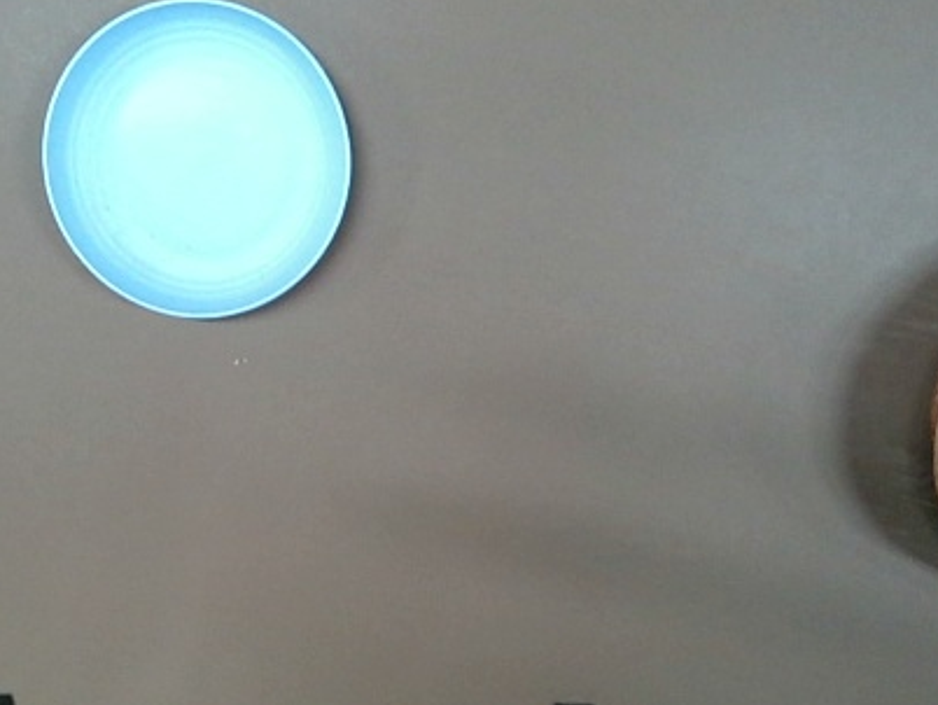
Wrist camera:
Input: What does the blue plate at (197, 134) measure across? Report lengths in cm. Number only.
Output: 20.0
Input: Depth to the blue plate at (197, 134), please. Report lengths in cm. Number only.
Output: 59.7
